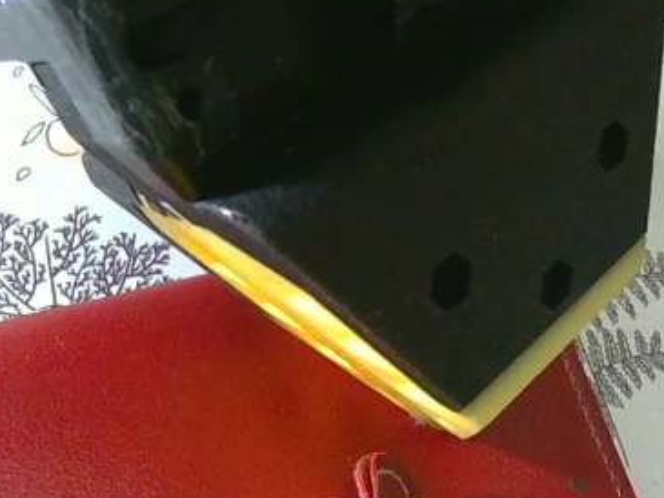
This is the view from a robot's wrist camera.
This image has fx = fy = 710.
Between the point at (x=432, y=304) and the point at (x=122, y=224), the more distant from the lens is the point at (x=122, y=224).
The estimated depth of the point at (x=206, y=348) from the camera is 10.6 cm.
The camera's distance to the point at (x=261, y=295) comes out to 8.8 cm.
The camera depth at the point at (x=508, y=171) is 7.2 cm.
